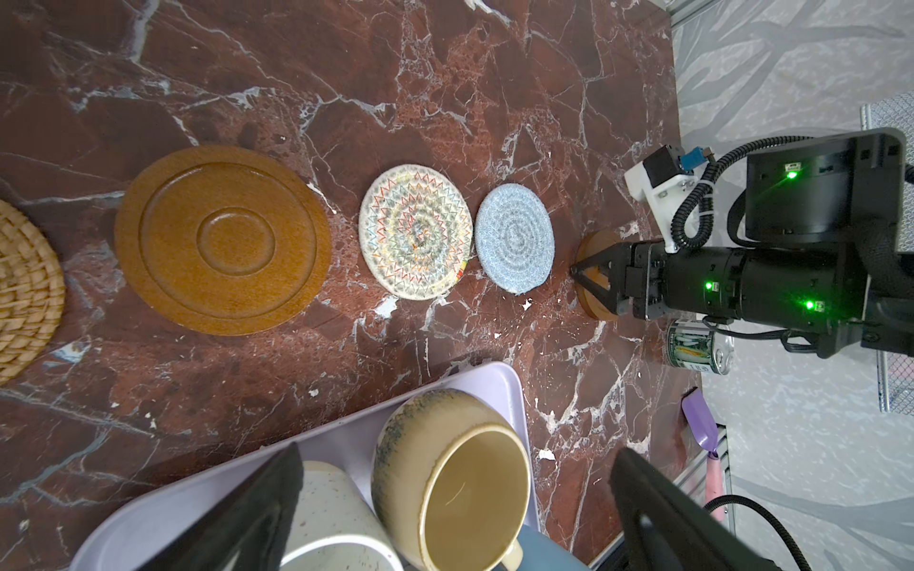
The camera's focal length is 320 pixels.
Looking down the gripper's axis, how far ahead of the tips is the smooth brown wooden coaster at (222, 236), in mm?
126 mm
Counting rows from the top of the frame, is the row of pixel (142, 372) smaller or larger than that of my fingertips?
smaller
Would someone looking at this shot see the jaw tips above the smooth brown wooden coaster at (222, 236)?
no
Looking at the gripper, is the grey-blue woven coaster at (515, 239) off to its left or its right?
right
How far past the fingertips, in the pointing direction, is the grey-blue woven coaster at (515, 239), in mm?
251 mm
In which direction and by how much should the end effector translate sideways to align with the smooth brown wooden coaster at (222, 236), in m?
0.143 m left
